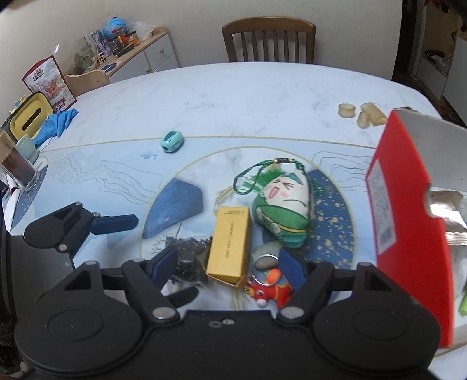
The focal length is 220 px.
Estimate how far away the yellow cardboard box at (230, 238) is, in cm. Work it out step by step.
Physical size ~ 7.3 cm
Endpoints: (225, 283), (234, 206)
Apparent size = sqrt((234 - 225)**2 + (283 - 206)**2) = 78 px
Distance from the camera = focal length * physical size / apparent size = 220 * 7.3 / 78 = 20.6 cm
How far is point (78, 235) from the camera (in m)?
0.158
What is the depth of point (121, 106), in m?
0.465
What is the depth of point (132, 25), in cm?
81.3
